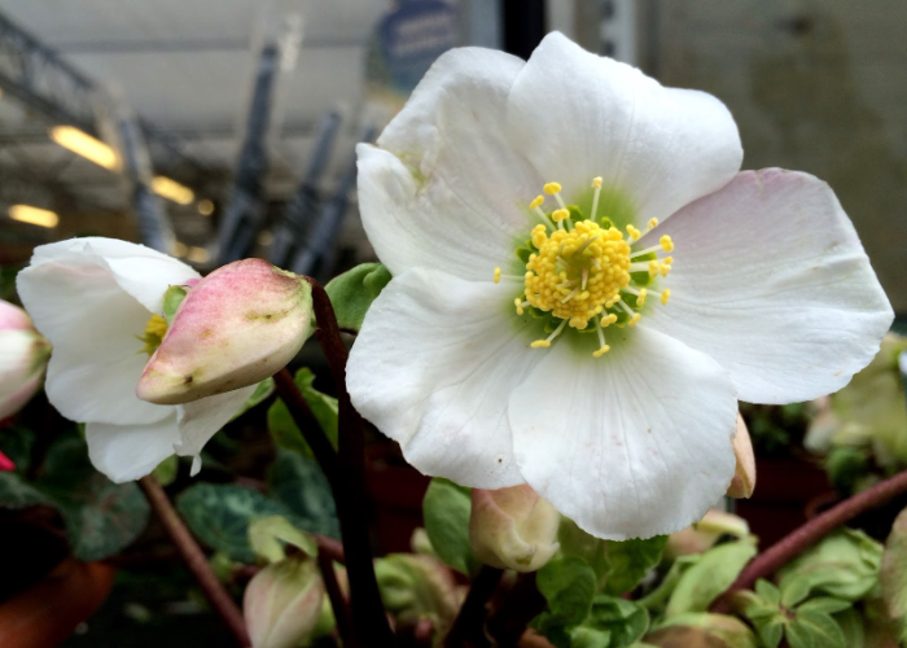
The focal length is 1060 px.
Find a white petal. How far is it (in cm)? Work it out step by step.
Pixel: (772, 288)
Opposite edges: (705, 200), (848, 381)
Span in pixels = √((848 - 705)² + (381 - 200)²) = 231 px
Physical span ≈ 3.4 cm
Depth = focal length · physical span / span in pixels = 1060 · 3.4 / 231 = 15.6 cm
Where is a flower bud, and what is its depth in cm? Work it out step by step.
Pixel: (229, 333)
Opposite edges: (139, 397), (305, 280)
Span in pixels = √((305 - 139)² + (397 - 280)²) = 203 px
Physical span ≈ 2.6 cm
Depth = focal length · physical span / span in pixels = 1060 · 2.6 / 203 = 13.6 cm
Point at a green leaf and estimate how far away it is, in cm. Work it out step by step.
Pixel: (91, 502)
Opposite edges: (51, 447), (125, 547)
Span in pixels = √((125 - 51)² + (547 - 447)²) = 124 px
Physical span ≈ 2.7 cm
Depth = focal length · physical span / span in pixels = 1060 · 2.7 / 124 = 23.1 cm
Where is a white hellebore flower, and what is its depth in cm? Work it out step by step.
Pixel: (592, 287)
Opposite edges: (359, 193), (849, 376)
Span in pixels = √((849 - 359)² + (376 - 193)²) = 523 px
Physical span ≈ 7.8 cm
Depth = focal length · physical span / span in pixels = 1060 · 7.8 / 523 = 15.8 cm
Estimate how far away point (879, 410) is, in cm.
25.4
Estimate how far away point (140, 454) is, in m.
0.164
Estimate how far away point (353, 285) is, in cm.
16.5
